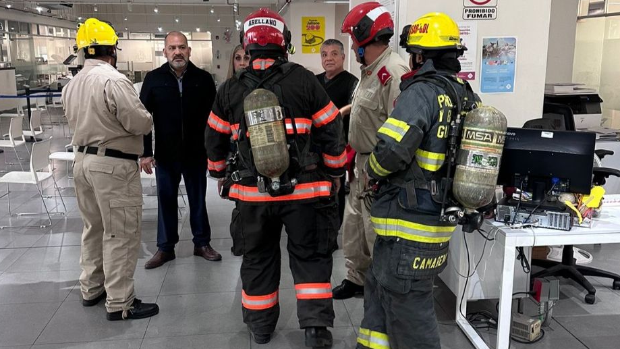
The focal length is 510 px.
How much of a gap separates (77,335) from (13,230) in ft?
7.81

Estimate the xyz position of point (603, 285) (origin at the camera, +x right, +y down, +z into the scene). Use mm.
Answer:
(2065, 783, 3627)

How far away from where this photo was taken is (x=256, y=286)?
8.98ft

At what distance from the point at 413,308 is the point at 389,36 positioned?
1.51m

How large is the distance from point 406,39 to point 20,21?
1772 centimetres

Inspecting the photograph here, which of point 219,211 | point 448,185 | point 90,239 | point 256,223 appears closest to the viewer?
point 448,185

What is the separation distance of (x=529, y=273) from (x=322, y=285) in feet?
4.44

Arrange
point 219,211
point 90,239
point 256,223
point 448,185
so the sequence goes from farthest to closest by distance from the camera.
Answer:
point 219,211 → point 90,239 → point 256,223 → point 448,185

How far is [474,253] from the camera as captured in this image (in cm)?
301

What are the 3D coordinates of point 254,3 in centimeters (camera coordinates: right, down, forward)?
(-153, -473, 1418)

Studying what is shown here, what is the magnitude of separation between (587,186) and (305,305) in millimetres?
1518

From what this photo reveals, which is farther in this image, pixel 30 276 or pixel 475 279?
pixel 30 276

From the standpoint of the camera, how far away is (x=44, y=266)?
392 centimetres

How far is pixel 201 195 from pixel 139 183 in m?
0.89

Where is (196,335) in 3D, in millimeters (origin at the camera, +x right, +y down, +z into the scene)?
(-645, 914, 2919)

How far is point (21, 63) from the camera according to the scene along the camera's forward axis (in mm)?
16739

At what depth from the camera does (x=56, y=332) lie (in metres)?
2.94

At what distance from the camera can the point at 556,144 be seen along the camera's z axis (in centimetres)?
251

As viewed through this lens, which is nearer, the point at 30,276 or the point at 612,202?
the point at 612,202

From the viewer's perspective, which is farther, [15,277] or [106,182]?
[15,277]

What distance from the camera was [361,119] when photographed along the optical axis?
2.97 meters

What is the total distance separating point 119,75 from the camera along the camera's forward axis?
291 cm

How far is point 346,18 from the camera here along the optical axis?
9.69ft
